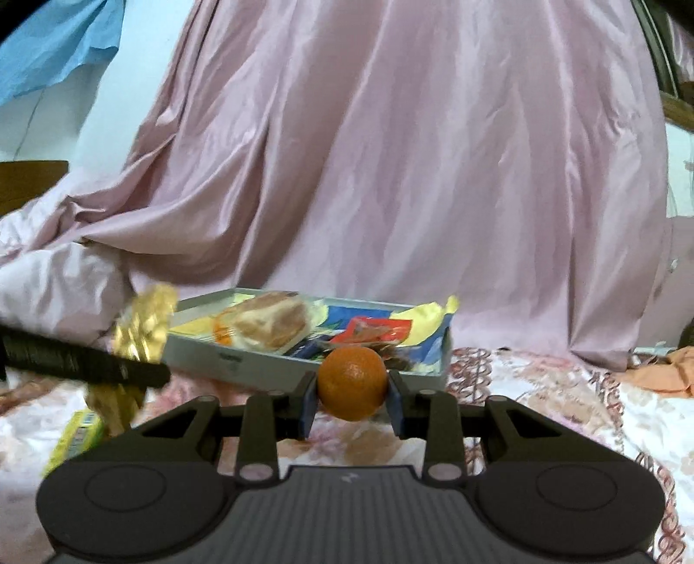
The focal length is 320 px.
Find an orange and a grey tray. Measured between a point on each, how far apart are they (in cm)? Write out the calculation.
Orange: pixel (352, 375), depth ~ 12.5 cm
Grey tray: pixel (259, 371), depth ~ 23.7 cm
Gap in the image plane ~ 7.5 cm
Depth gap = 23.7 - 12.5 = 11.2 cm
Straight-line distance = sqrt(gap in the image plane**2 + depth gap**2) = sqrt(7.5**2 + 11.2**2) = 13.5 cm
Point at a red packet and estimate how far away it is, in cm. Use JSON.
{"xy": [362, 329], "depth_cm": 40.1}
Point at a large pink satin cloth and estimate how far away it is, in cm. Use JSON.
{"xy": [408, 151], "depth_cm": 47.7}
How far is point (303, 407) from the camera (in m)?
0.100
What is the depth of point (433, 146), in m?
0.453
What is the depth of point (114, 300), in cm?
42.8
